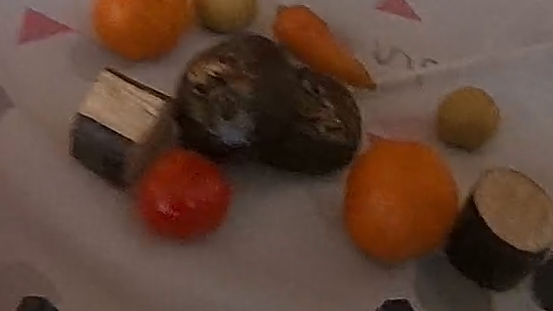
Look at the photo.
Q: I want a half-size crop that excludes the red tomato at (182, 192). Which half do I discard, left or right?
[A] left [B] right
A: A
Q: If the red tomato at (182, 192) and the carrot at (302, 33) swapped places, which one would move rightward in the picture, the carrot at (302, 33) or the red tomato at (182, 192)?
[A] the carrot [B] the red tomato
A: B
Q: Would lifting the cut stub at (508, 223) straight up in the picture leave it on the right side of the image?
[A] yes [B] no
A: A
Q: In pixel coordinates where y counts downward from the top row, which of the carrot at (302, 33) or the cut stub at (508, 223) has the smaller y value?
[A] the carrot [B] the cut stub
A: A
